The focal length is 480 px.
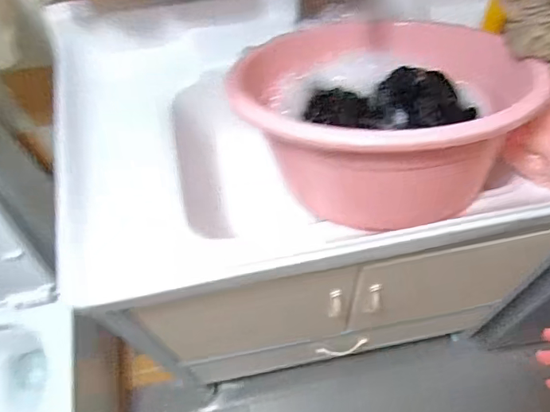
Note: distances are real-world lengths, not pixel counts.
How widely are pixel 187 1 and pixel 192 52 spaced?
0.080m

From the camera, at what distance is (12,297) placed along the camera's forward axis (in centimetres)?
102.4

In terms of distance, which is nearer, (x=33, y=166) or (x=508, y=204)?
(x=508, y=204)

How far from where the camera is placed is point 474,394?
41.64 inches

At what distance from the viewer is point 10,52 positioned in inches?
32.29

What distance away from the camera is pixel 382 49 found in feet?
2.650

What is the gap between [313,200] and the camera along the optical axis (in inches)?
26.22

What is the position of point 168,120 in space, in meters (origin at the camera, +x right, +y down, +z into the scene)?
(-0.163, -0.128, 0.811)

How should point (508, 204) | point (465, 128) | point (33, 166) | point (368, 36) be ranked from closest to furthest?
point (465, 128)
point (508, 204)
point (368, 36)
point (33, 166)

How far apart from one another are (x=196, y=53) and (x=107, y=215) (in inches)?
12.13

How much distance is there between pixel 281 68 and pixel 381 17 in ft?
0.648

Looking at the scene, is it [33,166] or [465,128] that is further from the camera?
[33,166]

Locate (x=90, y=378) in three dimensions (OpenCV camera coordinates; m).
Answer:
(-0.493, 0.475, 1.308)

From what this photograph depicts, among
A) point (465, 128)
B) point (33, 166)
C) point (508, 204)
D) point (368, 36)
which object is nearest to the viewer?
point (465, 128)

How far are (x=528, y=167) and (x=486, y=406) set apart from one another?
2.120 ft

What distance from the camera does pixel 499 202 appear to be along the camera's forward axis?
2.339ft

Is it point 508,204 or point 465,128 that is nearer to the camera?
point 465,128

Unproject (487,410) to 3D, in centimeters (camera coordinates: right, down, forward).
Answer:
(49.8, 47.8, 102.7)

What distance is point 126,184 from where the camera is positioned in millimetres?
737

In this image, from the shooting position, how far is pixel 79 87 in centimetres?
78.6

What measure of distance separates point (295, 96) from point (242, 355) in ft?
2.065

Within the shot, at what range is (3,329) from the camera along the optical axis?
1156mm

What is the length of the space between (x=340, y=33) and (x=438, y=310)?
2.164 feet
